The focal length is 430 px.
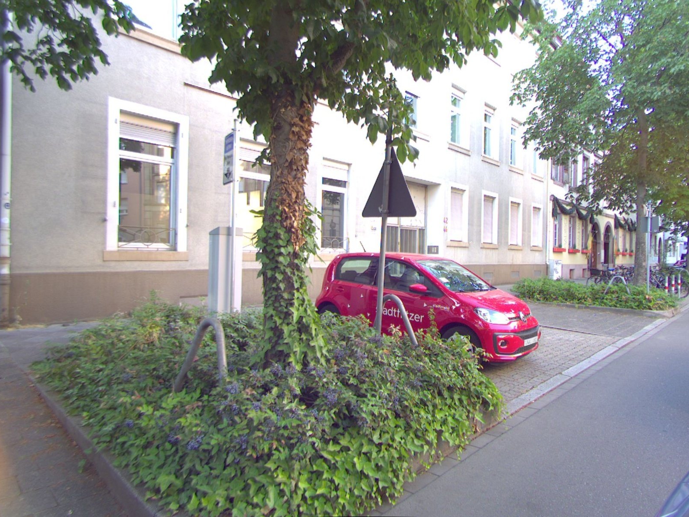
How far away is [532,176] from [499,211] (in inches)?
153

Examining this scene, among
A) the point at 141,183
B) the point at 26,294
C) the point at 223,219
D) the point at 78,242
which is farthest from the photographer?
the point at 223,219

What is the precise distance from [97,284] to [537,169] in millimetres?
20509

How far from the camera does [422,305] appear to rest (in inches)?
231

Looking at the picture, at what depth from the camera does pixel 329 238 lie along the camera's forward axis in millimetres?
11785

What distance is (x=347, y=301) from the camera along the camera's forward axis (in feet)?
22.5

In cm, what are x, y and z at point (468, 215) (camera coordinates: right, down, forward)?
(478, -160, 1620)

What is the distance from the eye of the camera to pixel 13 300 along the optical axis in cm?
685

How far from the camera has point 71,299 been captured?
7.38 m

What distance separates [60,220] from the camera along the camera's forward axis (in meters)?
7.29

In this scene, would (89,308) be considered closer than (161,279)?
Yes

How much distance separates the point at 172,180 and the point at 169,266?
1.66m

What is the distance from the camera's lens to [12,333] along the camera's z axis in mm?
6416

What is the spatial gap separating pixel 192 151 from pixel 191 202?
0.99 metres

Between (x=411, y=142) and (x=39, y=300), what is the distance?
680 cm

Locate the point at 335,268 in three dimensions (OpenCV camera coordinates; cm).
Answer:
(-15, 16, 718)

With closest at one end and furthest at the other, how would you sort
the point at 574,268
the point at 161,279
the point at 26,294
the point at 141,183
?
the point at 26,294 → the point at 161,279 → the point at 141,183 → the point at 574,268

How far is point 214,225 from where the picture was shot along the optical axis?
36.3m

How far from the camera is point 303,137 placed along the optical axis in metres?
3.30

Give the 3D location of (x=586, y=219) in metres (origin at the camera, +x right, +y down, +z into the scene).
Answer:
(15.47, -2.36, 26.62)

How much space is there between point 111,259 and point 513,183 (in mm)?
16367

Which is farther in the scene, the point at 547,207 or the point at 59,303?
the point at 547,207

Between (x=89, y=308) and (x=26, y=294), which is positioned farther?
(x=89, y=308)
